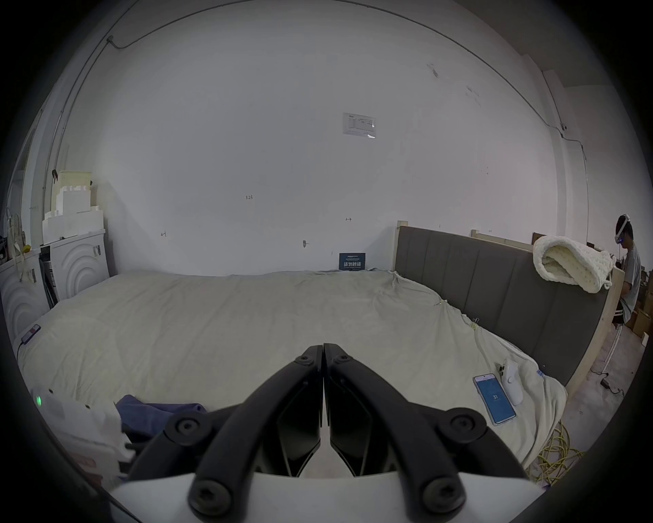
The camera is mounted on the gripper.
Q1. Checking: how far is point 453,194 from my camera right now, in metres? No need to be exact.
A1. Depth: 1.27 metres.

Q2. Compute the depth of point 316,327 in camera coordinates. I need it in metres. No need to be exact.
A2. Maybe 0.59 metres.

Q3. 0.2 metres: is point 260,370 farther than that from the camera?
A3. Yes

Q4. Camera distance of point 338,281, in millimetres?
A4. Roughly 1007 millimetres from the viewpoint.

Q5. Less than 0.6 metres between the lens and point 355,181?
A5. No

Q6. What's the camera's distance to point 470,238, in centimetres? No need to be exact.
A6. The depth is 60 centimetres.

